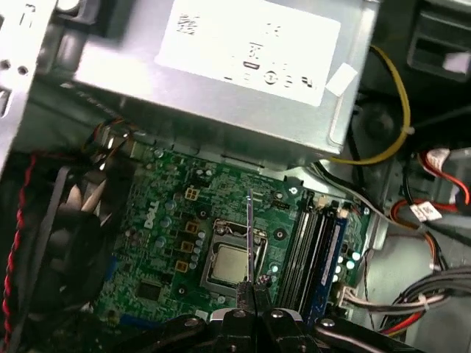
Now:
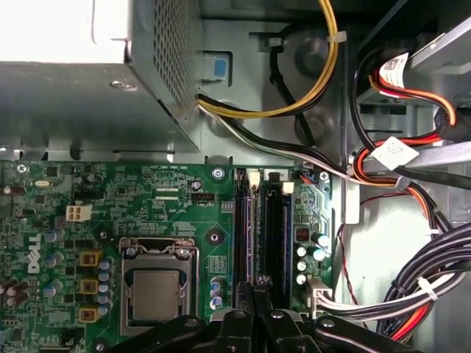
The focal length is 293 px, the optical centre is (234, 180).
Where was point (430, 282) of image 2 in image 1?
[427, 298]
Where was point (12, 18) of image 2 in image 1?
[296, 124]
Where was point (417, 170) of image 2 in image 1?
[437, 225]
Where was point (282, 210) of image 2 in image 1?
[334, 228]
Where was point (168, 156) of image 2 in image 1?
[258, 168]
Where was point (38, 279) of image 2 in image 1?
[150, 232]
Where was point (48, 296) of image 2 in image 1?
[156, 246]
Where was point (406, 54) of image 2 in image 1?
[447, 150]
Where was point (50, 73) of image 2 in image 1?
[297, 146]
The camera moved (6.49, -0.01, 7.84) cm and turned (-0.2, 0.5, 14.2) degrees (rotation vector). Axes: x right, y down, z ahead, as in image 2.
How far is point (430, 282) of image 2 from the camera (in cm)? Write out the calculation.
Match in image 1: (427, 298)
Lens distortion: small
Corrected for the turn = (427, 298) rotated by (0.2, -0.5, -14.2) degrees = (446, 246)
Parallax in y = 246 - 282 = -36 px
Pixels from centre = 246 - 180 = 66 px
Depth = (focal length * move down - pixels from centre * move ahead) / parallax = (293 * (-0.01) - 66 * 7.84) / (-36) = (-2.93 - 517.44) / (-36) = -520.37 / (-36) = 14.5 cm
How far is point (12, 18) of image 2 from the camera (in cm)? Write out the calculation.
Match in image 1: (296, 124)
Lens distortion: small
Corrected for the turn = (296, 124) rotated by (0.2, -0.5, -14.2) degrees = (278, 110)
Parallax in x = 278 - 12 = 266 px
Pixels from centre = 278 - 234 = 44 px
Depth = (focal length * move right - pixels from centre * move ahead) / parallax = (293 * 6.49 - 44 * 7.84) / 266 = (1901.57 - 344.96) / 266 = 1556.61 / 266 = 5.9 cm
